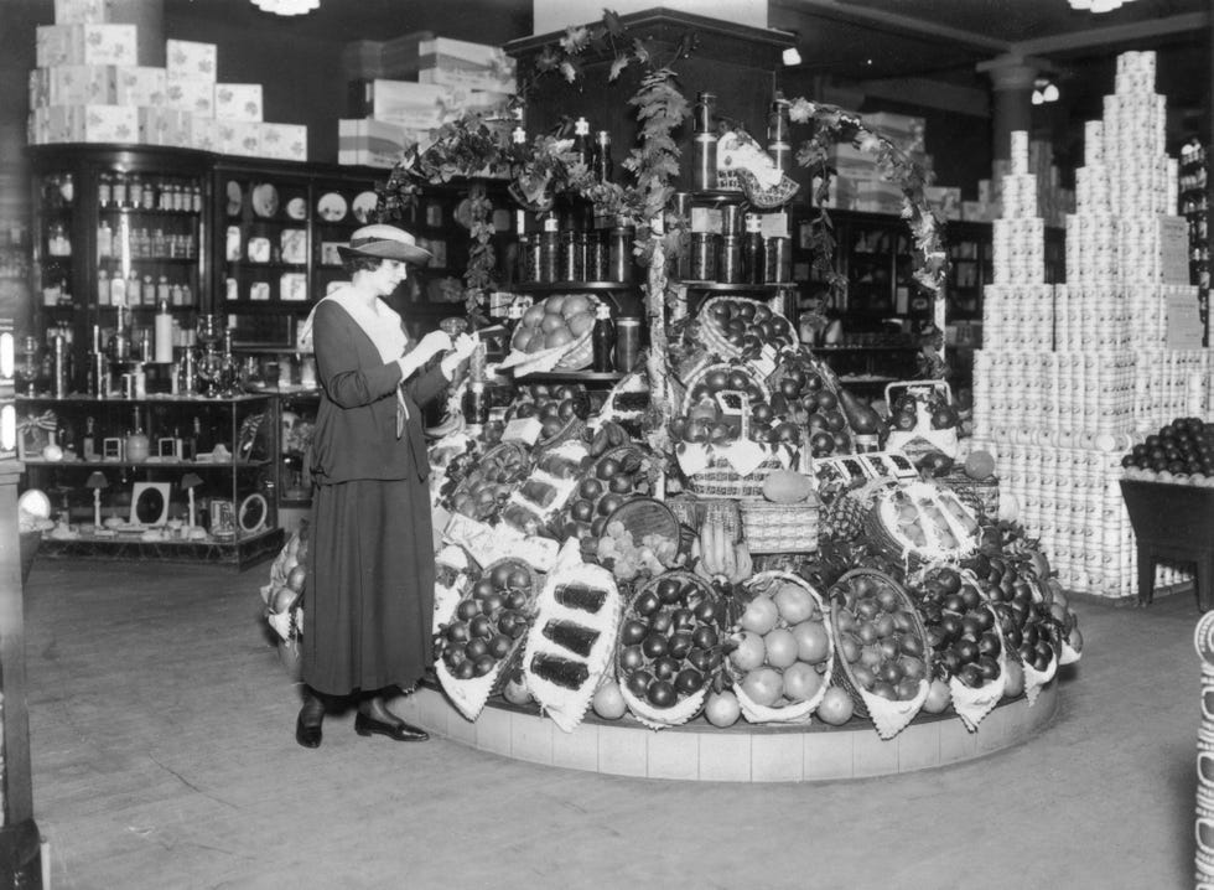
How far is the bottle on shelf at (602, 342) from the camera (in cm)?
591.8
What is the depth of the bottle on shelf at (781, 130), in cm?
662.1
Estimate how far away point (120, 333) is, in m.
8.898
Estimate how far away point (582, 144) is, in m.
6.119
